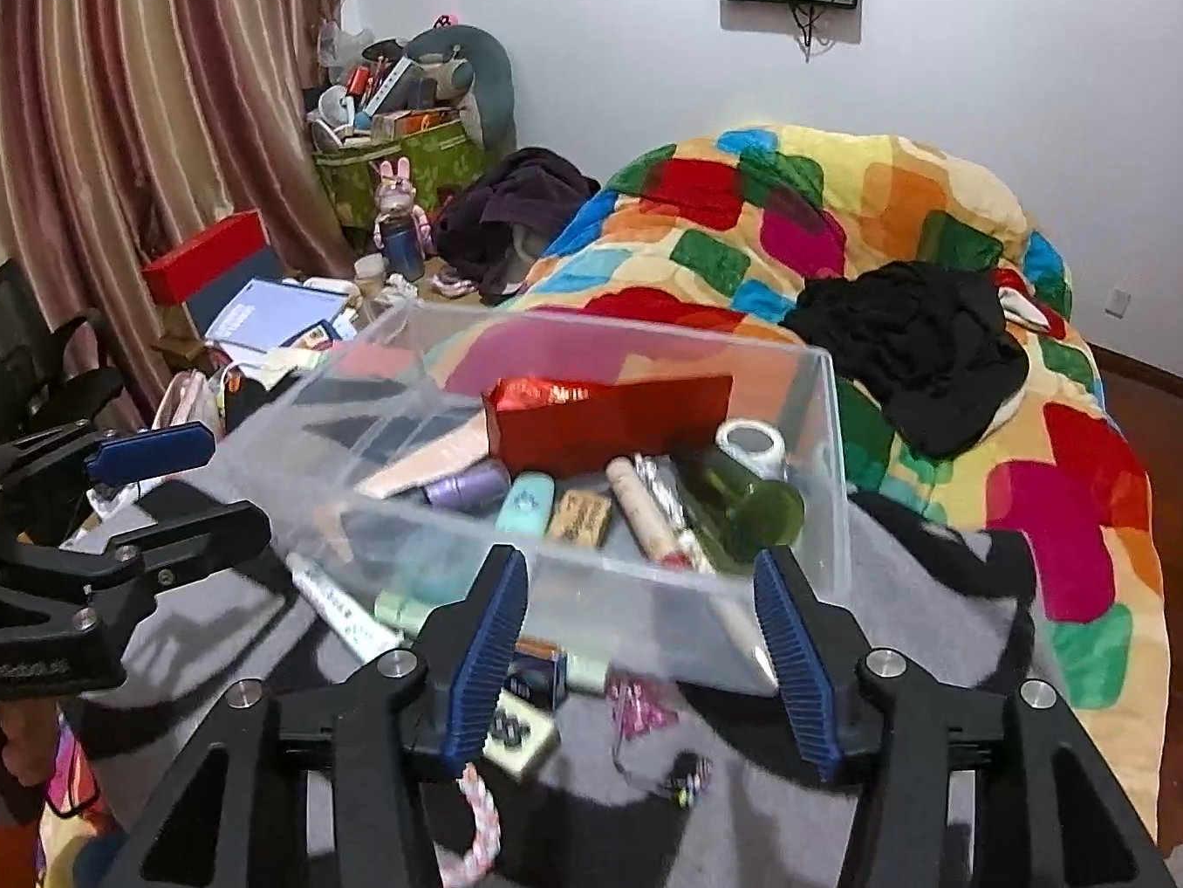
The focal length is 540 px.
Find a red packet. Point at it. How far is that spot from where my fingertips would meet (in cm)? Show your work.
Where the fingertips would meet: at (638, 575), depth ≈ 12.9 cm
Red packet: at (612, 416), depth ≈ 27.8 cm
Forward = object depth - fingertip depth = 27.8 - 12.9 = 14.9 cm
Right of the fingertips ≈ -1.2 cm
Down from the fingertips ≈ -4.2 cm
Distance = sqrt(forward^2 + right^2 + down^2) = sqrt(14.9^2 + (-1.2)^2 + (-4.2)^2) = 15.5 cm
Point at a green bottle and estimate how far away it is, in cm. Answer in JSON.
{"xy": [748, 503], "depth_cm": 21.3}
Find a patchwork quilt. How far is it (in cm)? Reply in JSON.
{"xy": [865, 215], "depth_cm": 72.2}
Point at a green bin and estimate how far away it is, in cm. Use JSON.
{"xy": [458, 156], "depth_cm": 157.9}
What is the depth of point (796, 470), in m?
0.274
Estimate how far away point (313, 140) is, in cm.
153.9
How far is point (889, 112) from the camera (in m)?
1.261
